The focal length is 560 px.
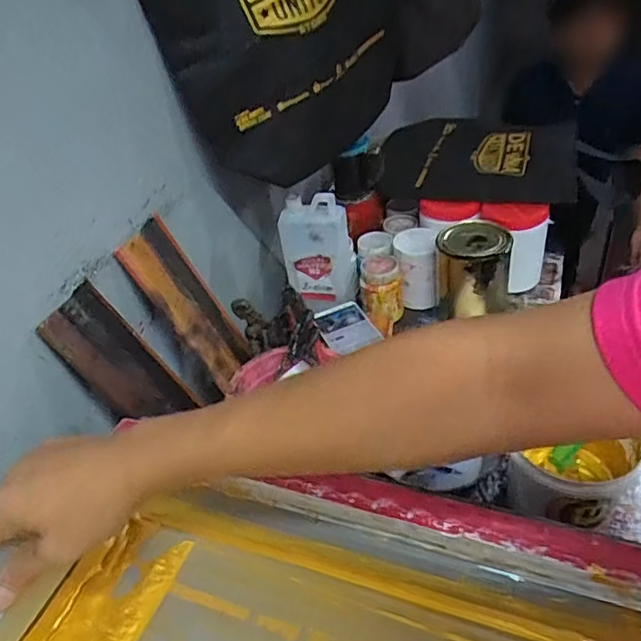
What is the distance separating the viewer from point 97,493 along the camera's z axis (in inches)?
14.05

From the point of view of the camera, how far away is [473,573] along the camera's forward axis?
1.417ft

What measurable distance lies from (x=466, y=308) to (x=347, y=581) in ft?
1.901

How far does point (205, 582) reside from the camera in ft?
1.466

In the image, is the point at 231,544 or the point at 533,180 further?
the point at 533,180

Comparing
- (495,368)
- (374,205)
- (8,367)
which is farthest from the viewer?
(374,205)

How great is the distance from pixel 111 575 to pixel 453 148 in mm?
915

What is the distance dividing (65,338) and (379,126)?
0.772 m

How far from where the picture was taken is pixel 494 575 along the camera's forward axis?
0.428 meters

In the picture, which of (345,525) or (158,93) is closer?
(345,525)

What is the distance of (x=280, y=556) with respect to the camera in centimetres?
45.7

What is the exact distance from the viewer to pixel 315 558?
453mm

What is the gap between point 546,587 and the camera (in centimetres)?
41.7

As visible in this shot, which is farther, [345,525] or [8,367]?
[8,367]

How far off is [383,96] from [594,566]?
2.829 feet

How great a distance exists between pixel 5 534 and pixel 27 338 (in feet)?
0.888

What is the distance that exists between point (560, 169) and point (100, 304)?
0.809 m

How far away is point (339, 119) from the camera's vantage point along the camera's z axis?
2.972 feet

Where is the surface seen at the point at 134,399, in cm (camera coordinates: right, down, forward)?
(-21.1, 8.9, 64.0)

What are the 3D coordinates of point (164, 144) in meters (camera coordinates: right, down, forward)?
(-0.209, -0.236, 0.757)

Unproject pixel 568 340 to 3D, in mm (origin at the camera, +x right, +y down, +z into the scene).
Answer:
(118, 10, 268)

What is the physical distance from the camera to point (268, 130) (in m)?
0.798

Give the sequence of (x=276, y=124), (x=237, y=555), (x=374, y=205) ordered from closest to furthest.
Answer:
(x=237, y=555) → (x=276, y=124) → (x=374, y=205)
